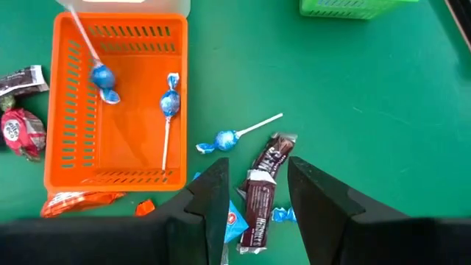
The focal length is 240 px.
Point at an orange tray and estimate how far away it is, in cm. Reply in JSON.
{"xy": [105, 148], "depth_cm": 24.6}
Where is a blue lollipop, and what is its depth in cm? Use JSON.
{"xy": [101, 73], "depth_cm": 23.1}
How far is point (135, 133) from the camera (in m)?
0.249
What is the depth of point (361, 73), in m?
0.274
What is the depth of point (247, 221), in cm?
23.5
